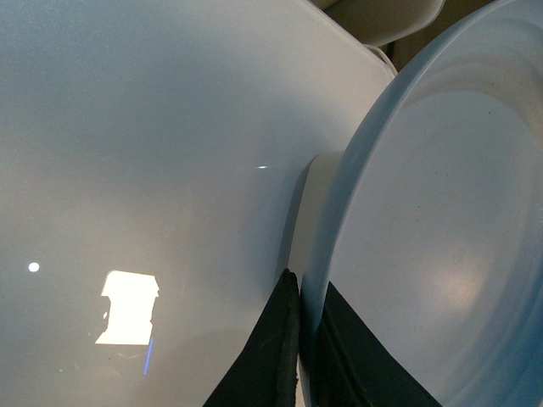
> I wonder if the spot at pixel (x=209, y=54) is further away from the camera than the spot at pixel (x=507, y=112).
yes
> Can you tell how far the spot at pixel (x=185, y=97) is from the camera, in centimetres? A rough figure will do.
39
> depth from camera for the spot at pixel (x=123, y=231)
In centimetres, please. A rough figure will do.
35
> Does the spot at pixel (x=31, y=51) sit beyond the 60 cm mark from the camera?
no
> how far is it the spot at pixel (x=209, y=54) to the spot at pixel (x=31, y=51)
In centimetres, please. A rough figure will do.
18
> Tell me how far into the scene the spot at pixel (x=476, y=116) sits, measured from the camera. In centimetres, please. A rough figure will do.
14
